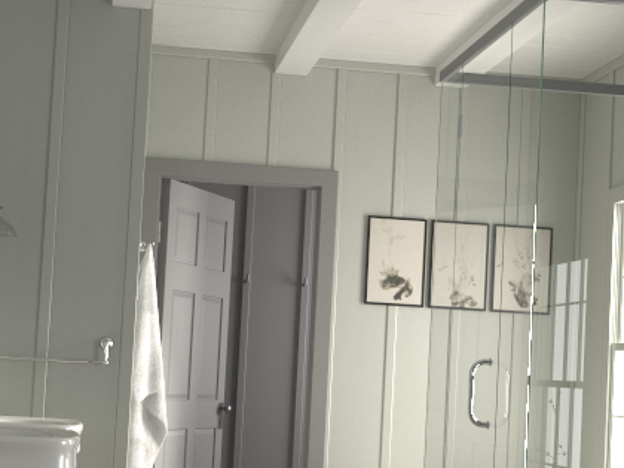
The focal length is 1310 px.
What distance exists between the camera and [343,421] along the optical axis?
6.75 m

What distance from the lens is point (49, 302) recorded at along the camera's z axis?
5.55 meters

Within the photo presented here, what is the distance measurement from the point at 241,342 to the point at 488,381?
379 centimetres

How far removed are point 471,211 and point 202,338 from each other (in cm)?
278

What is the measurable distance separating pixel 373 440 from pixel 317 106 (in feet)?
5.77

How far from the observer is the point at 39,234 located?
220 inches

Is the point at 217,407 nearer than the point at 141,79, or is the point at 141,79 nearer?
the point at 141,79

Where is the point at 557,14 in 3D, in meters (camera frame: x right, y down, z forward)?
(0.75, -0.67, 4.08)

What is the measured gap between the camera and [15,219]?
220 inches

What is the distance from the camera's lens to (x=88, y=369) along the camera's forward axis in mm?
5564

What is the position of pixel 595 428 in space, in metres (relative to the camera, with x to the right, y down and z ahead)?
(0.85, 0.59, 3.97)

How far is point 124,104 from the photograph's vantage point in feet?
18.7

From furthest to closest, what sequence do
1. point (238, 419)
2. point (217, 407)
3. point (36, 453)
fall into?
1. point (238, 419)
2. point (217, 407)
3. point (36, 453)

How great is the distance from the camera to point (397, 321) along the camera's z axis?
6849 millimetres

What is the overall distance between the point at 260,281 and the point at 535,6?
13.7 feet

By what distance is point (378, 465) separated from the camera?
676cm

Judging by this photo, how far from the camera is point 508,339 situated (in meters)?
4.17

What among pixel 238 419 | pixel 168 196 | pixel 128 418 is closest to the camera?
pixel 128 418

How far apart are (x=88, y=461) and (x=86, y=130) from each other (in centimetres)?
143

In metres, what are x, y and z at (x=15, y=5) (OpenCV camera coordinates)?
(-1.28, -0.99, 5.66)

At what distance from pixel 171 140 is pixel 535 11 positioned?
2.96m

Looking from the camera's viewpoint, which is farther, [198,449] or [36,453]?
[198,449]

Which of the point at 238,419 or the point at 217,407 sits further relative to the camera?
the point at 238,419
